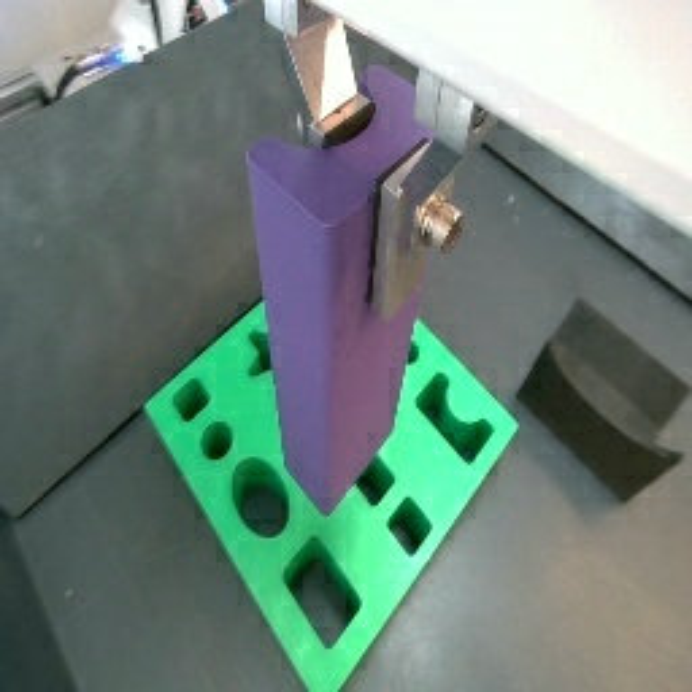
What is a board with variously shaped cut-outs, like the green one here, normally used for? It is normally used for fitting pieces into the holes that match their shapes.
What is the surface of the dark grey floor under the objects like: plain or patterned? It is plain, with no printed pattern.
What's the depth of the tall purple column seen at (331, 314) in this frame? about 136 millimetres
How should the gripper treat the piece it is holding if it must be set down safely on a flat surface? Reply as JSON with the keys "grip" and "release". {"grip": "keep a firm, steady hold on both sides and keep the piece upright", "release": "lower it slowly and open the jaws only once its base is resting flat"}
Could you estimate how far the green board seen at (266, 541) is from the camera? about 314 millimetres
